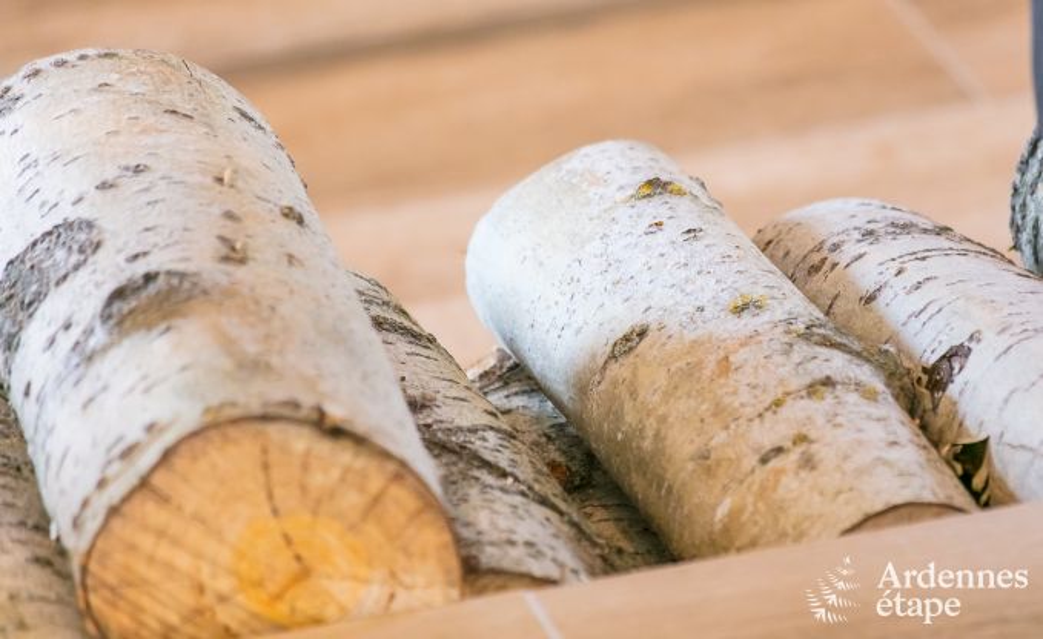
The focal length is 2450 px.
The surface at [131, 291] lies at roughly 84.8 centimeters from the camera.
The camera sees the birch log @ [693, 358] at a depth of 96.6 centimeters.
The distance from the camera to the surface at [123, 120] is 96.8 centimeters.
